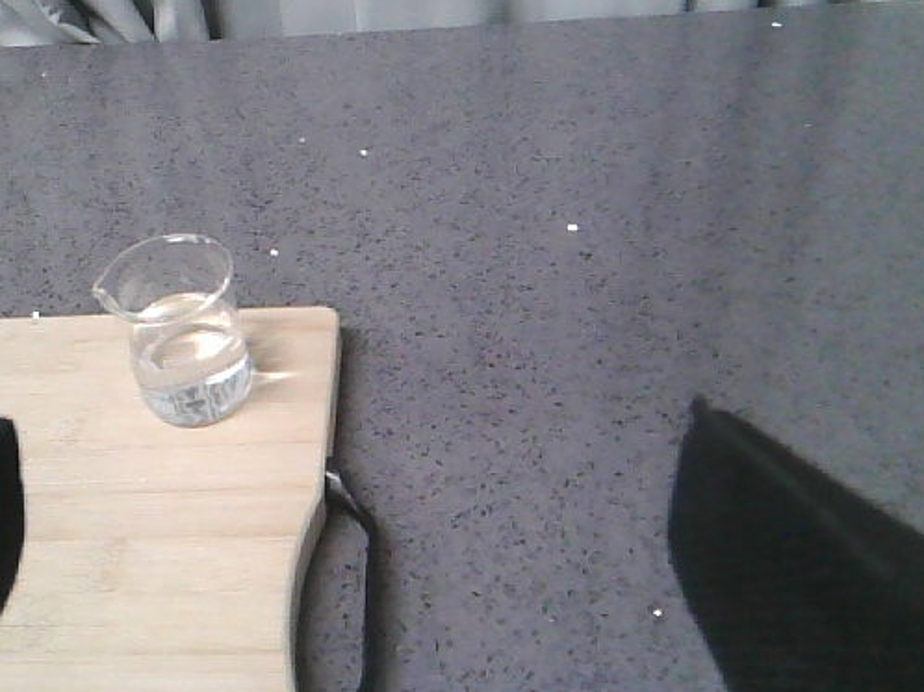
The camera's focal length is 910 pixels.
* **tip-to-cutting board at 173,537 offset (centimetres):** 6 to the left, then 14 down, then 16 forward
